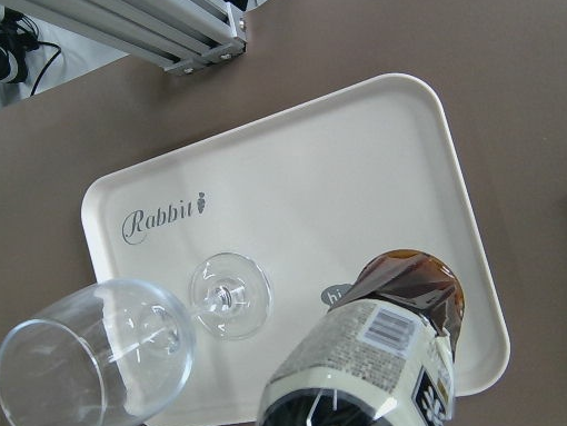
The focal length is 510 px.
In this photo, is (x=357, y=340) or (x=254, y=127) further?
(x=254, y=127)

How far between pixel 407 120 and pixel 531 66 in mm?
82

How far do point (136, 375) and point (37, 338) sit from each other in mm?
49

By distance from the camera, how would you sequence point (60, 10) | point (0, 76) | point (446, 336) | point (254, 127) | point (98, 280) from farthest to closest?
point (0, 76) > point (98, 280) > point (254, 127) > point (60, 10) > point (446, 336)

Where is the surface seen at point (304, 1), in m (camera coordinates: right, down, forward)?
(0.015, -0.155, 0.380)

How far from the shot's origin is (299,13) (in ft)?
1.250

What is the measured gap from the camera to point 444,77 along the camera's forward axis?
0.353 m

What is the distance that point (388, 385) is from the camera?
0.165 meters

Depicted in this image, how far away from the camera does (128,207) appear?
1.439 ft

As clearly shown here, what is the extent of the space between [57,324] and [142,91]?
0.255 metres

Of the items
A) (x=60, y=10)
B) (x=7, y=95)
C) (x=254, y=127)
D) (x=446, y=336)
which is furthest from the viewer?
(x=7, y=95)

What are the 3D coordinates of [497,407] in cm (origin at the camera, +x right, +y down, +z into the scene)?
(14.4, 13.1, 35.3)

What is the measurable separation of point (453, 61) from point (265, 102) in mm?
136

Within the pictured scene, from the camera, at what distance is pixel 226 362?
41.8cm

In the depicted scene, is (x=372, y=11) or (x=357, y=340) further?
(x=372, y=11)

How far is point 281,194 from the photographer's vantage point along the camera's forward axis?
15.50 inches

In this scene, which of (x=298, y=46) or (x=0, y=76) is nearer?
(x=298, y=46)

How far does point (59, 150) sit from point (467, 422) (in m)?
0.400

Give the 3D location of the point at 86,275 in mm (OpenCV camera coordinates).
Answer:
(-179, 57, 459)

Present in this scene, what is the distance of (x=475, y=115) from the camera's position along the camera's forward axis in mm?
348

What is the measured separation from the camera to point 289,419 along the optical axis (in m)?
0.165

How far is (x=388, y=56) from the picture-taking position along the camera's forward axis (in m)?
0.363

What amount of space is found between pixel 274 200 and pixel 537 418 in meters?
0.232
